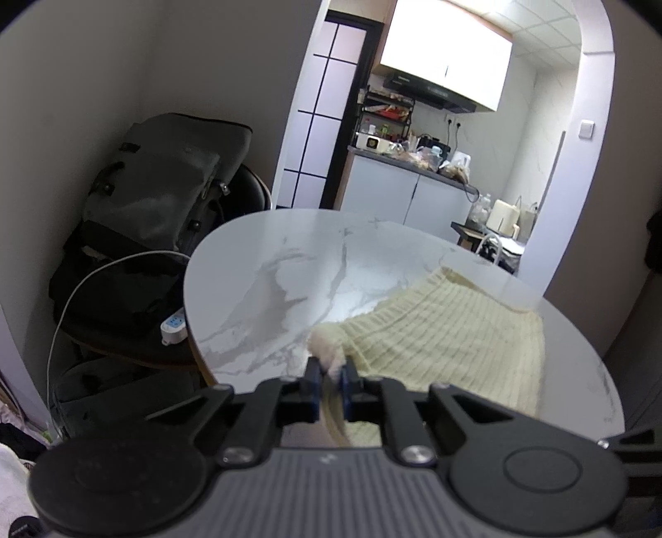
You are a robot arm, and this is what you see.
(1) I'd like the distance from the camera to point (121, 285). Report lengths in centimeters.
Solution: 51.0 centimeters, roughly.
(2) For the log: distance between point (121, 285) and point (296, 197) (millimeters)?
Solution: Best guess: 2280 millimeters.
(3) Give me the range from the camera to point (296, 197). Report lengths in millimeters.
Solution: Close to 2630 millimeters.
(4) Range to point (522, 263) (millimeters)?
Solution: 1248 millimeters from the camera.
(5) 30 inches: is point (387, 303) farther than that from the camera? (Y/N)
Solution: N
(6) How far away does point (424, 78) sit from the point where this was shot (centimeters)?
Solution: The camera is 173.6 centimeters from point (424, 78).
